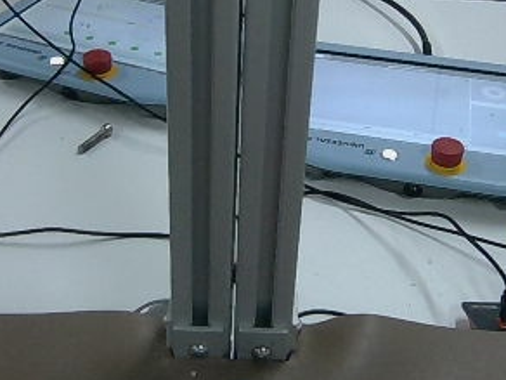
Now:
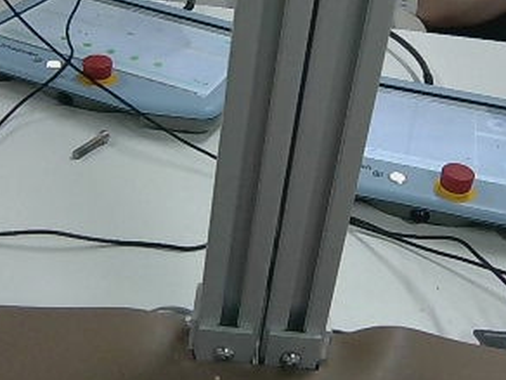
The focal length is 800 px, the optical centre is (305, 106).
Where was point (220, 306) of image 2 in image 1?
[190, 306]
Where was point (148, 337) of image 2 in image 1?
[129, 338]
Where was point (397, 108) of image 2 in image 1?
[392, 81]
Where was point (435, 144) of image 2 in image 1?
[429, 117]
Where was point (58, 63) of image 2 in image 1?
[60, 59]
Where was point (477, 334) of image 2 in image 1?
[465, 306]
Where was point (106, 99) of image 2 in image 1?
[107, 93]
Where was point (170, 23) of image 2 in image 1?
hidden
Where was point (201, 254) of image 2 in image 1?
hidden
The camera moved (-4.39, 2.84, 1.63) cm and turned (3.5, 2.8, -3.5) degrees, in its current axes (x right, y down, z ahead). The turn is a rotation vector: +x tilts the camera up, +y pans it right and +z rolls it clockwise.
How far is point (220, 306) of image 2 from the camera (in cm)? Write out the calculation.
In image 1: (190, 306)
Lens distortion: small
Corrected for the turn = (190, 306) rotated by (-3.5, -2.8, 3.5) degrees = (134, 352)
Parallax in x = 134 − 220 = -86 px
Pixels from centre = 134 − 305 = -171 px
Depth = (focal length × move right − pixels from centre × move ahead) ÷ parallax = (800 × (-4.39) − (-171) × 1.63) ÷ (-86) = (-3512 − (-278.73)) ÷ (-86) = -3233.27 ÷ (-86) = 37.6 cm
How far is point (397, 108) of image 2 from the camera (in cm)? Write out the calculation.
In image 1: (392, 81)
Lens distortion: small
Corrected for the turn = (392, 81) rotated by (-3.5, -2.8, 3.5) degrees = (353, 134)
Parallax in x = 353 − 397 = -44 px
Pixels from centre = 353 − 305 = 48 px
Depth = (focal length × move right − pixels from centre × move ahead) ÷ parallax = (800 × (-4.39) − 48 × 1.63) ÷ (-44) = (-3512 − 78.24) ÷ (-44) = -3590.24 ÷ (-44) = 81.6 cm
